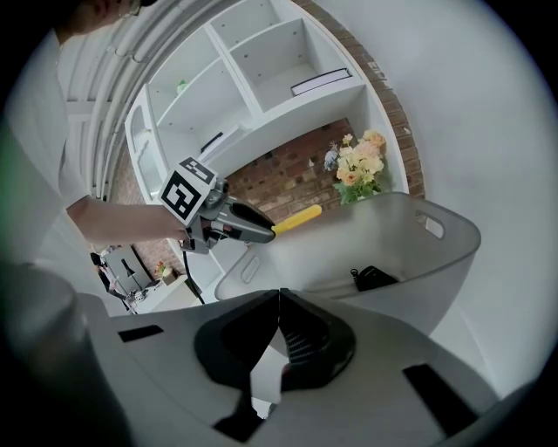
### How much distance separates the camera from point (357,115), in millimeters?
Around 332 mm.

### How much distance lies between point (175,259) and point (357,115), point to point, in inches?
Approximately 70.0 in.

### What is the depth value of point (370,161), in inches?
About 11.1 in.

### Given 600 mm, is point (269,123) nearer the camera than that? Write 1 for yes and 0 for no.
1

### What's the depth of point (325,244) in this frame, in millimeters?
It's about 348 mm away.

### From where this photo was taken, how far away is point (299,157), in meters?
Roughly 0.573 m.

